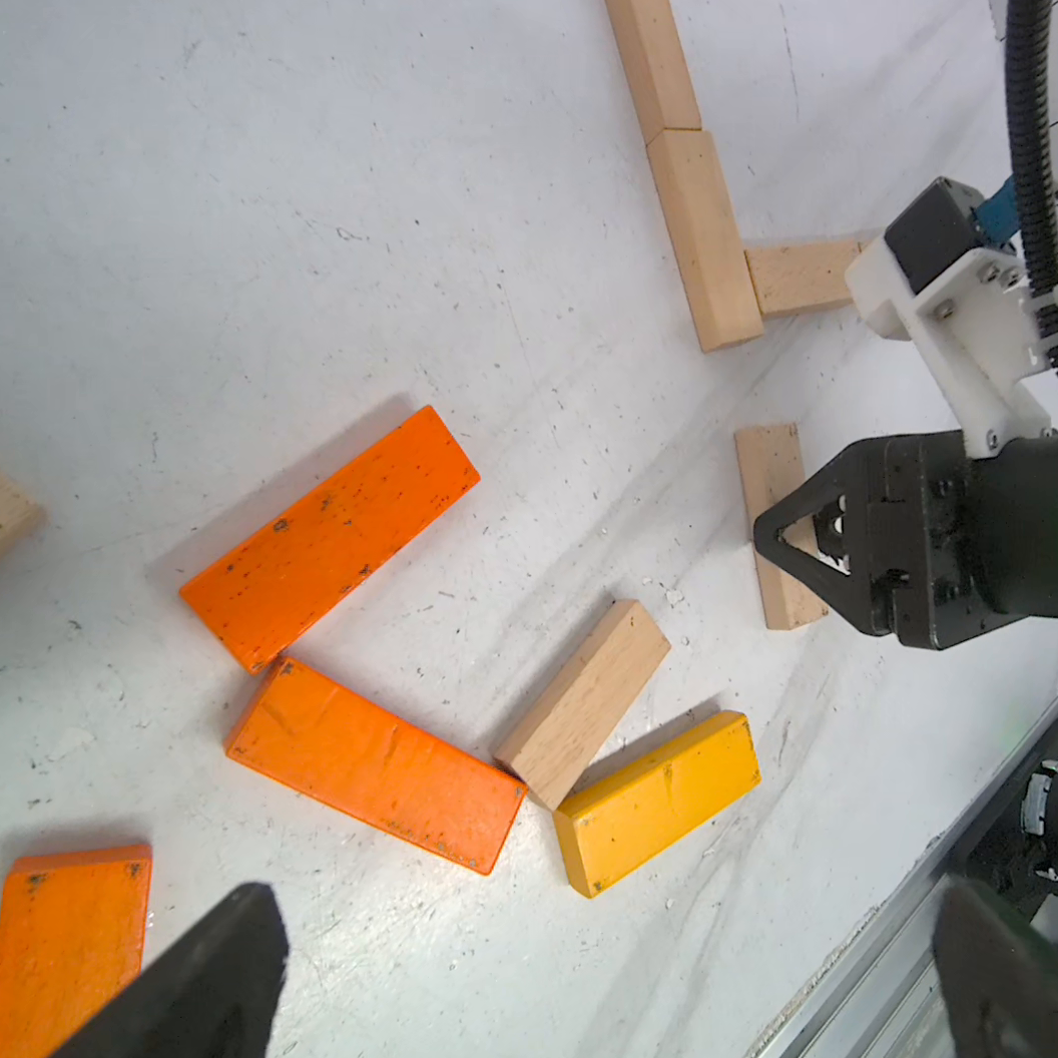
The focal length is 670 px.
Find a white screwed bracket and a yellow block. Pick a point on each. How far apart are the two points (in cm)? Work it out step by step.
White screwed bracket: pixel (971, 330), depth ≈ 23.7 cm
Yellow block: pixel (623, 818), depth ≈ 24.6 cm
Offset across the image ≈ 20.4 cm
Depth offset = 24.6 - 23.7 = 0.9 cm
Distance = sqrt(offset across the image^2 + depth offset^2) = sqrt(20.4^2 + 0.9^2) = 20.4 cm
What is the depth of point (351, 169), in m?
0.225
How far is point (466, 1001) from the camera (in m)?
0.223
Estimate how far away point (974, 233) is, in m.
0.223
